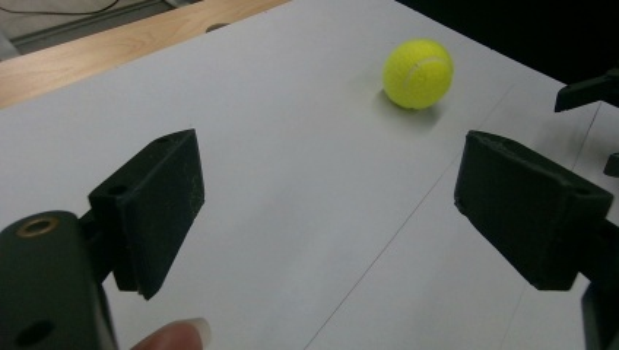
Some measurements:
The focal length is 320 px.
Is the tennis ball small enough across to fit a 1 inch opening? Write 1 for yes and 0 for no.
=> 0
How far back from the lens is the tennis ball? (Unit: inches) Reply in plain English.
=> That's 11.2 inches.
